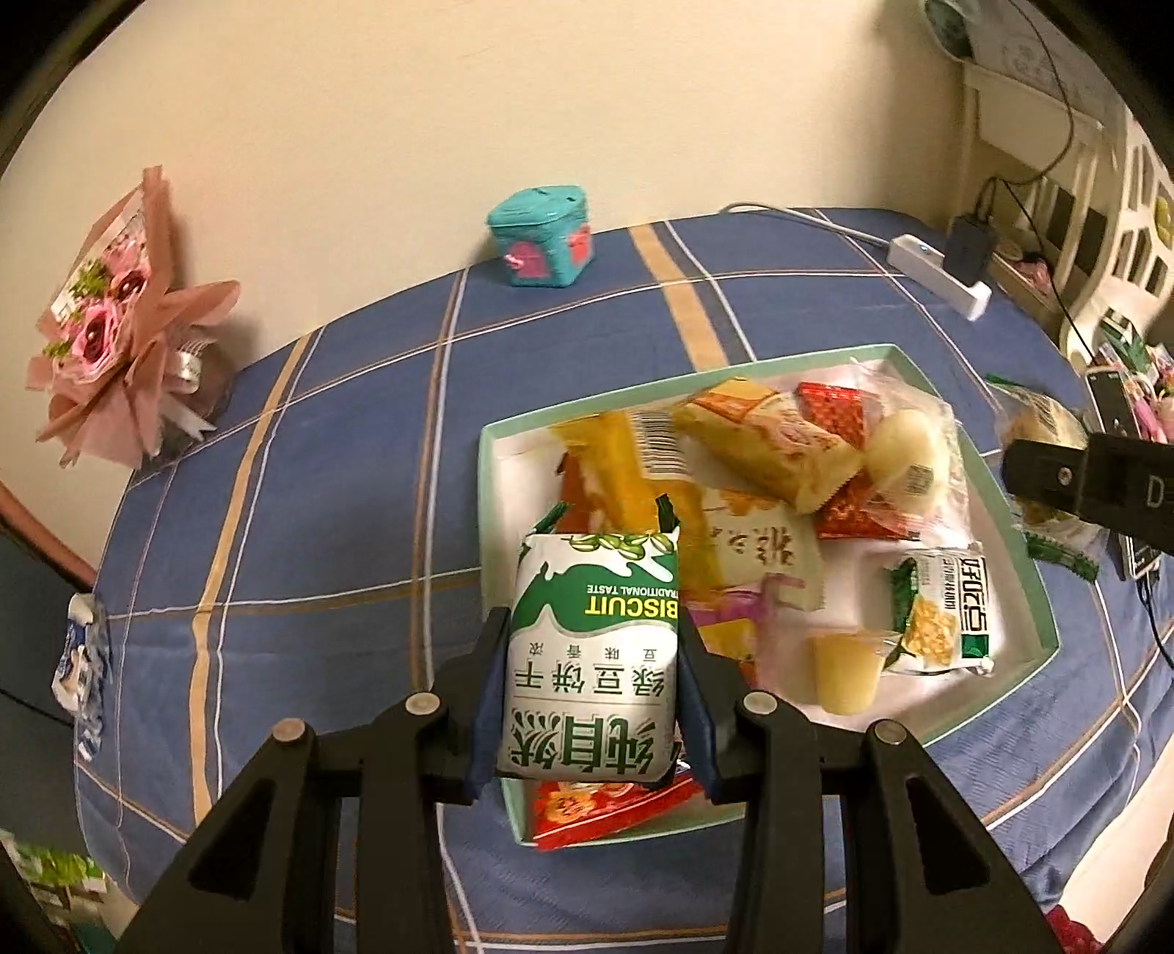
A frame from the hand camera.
- Suppose the green-white packet at column 593, row 627 and the red snack packet at column 572, row 813 traded spots. Would the green-white packet at column 593, row 627 then be nearer the camera than the red snack packet at column 572, row 813?
(A) yes (B) no
- (B) no
- Suppose a caption reads 'the round snack at column 907, row 455 appears on the right side of the green-white packet at column 593, row 627'. Is the caption in error?
(A) no (B) yes
- (A) no
- To switch this shot from landscape to portrait, suppose you rotate it a quarter turn to the right, clockwise. Would the green-white packet at column 593, row 627 then sit below or above the round snack at column 907, row 455?
(A) below (B) above
- (B) above
